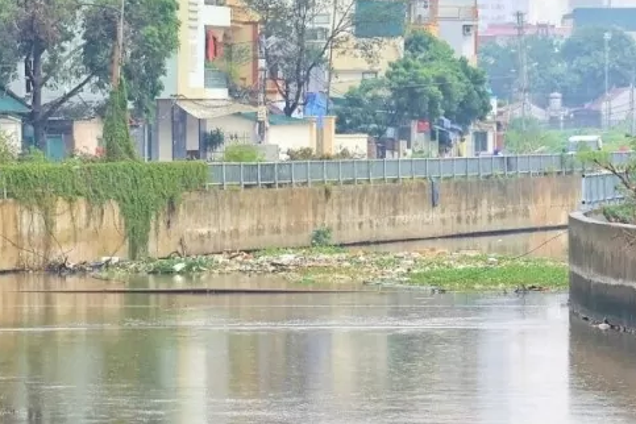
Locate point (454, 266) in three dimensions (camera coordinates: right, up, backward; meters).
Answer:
(3.88, -1.56, -70.87)

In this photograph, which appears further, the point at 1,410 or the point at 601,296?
the point at 601,296

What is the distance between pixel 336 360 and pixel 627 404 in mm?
7380

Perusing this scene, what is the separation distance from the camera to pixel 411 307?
57.9m

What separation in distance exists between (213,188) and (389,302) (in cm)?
2058

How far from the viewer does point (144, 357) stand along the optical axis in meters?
44.8

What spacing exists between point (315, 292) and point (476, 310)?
641 cm

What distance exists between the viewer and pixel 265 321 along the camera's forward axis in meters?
53.3

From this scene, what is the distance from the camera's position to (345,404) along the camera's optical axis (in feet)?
123

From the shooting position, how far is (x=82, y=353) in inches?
1797

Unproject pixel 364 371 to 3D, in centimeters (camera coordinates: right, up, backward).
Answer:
(79, -273, -4244)

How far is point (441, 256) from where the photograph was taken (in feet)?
250

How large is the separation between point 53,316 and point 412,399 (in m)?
17.5

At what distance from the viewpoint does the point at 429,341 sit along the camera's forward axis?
4879 cm

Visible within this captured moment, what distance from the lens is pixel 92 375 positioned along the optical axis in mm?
41688

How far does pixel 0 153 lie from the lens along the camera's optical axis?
74.8 meters

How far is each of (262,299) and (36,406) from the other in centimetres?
2361

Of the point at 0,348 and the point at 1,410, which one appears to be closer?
the point at 1,410

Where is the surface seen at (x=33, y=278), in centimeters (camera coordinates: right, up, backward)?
(-781, -182, -6803)

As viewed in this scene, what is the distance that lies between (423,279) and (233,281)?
5149mm
